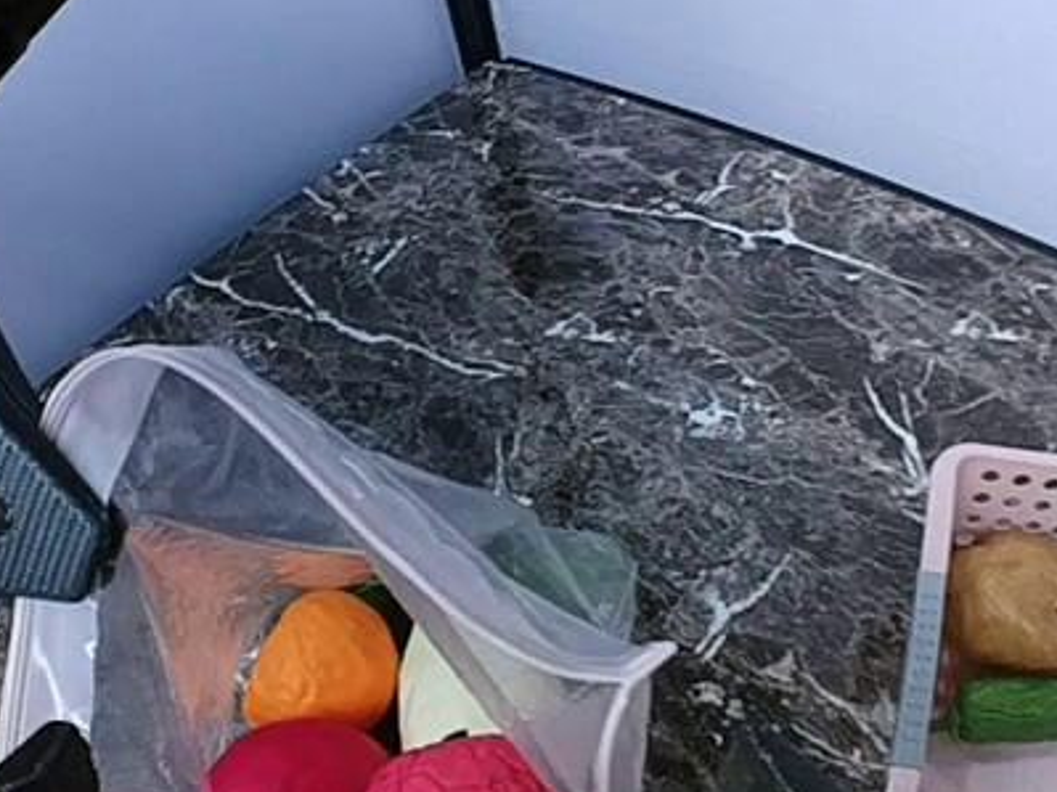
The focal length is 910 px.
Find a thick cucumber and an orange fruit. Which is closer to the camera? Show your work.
Thick cucumber: at (997, 708), depth ≈ 29.2 cm
Orange fruit: at (327, 663), depth ≈ 35.1 cm
Compare the depths: 29.2 < 35.1
Closer: thick cucumber
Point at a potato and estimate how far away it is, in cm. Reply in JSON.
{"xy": [1031, 597], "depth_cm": 29.7}
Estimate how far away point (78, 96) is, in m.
0.619
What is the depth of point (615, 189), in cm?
63.8
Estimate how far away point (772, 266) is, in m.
0.545
